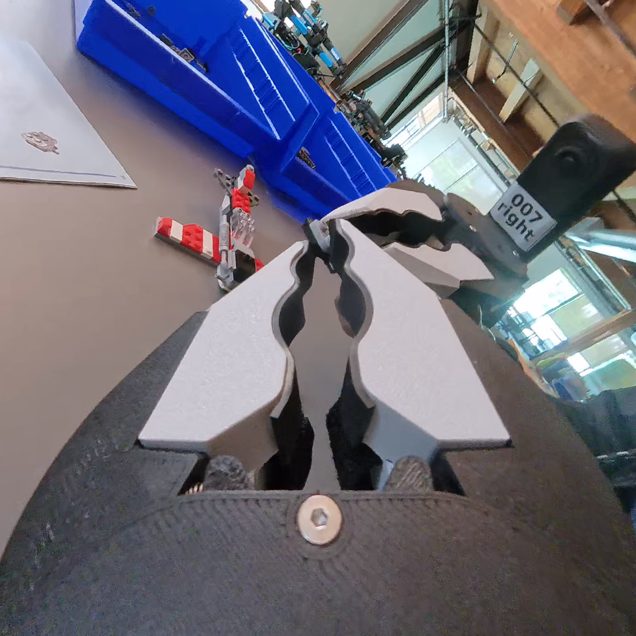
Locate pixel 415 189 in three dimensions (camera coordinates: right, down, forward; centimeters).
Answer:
(6.1, -8.1, 21.7)

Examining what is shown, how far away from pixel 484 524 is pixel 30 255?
19.0 cm

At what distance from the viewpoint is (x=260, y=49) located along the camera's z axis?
1.483 ft

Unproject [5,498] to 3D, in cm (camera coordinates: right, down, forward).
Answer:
(-9.2, 5.2, 11.5)

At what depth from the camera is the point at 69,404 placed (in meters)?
0.14

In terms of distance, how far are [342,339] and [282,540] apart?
30.2 centimetres

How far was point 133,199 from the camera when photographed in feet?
0.75

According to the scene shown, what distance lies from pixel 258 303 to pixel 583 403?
422 millimetres

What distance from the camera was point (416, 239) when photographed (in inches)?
8.38

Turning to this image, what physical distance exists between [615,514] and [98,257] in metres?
0.21

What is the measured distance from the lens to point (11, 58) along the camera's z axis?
21.0 centimetres

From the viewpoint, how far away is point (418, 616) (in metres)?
0.05

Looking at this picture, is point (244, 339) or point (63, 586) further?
point (244, 339)

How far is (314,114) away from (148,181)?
215 mm

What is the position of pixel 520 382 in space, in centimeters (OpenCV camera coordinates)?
(4.2, 1.2, 7.7)

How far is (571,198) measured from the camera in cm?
20.7

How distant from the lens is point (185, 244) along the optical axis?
0.24 m

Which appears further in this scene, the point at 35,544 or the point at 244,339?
the point at 244,339

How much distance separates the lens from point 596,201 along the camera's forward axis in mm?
205

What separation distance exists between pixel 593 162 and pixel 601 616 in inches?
8.67
